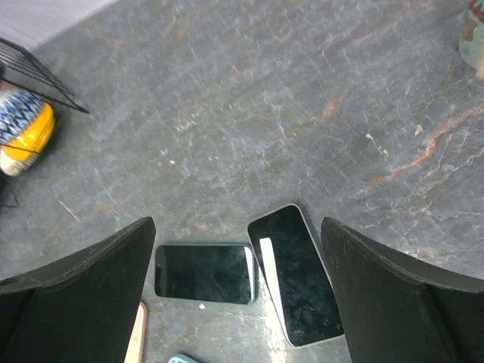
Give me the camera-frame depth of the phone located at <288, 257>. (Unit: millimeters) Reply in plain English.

Depth: 332 millimeters.

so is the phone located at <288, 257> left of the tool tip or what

no

